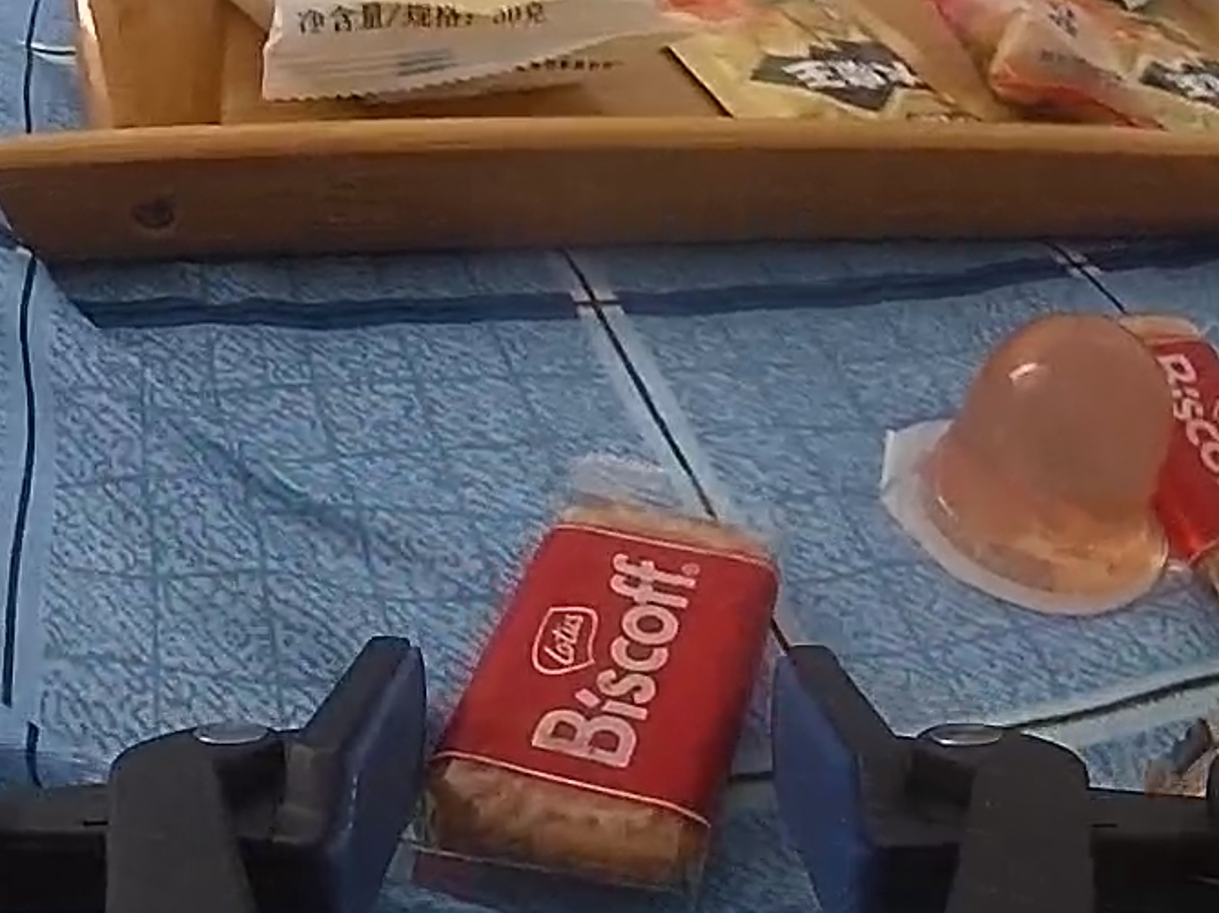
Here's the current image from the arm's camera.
When the red Biscoff packet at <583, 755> is the comparison point, does the wooden tray at <179, 163> sit closer to the camera or farther from it?
farther

Quick check: is the red Biscoff packet less than 7 cm wide?
Yes

Imagine someone sliding the red Biscoff packet over to the wooden tray at <179, 163>. Right or left, in the image?
left

Direction in the image for moving the red Biscoff packet to the wooden tray at <179, 163>? Answer up or down.
up

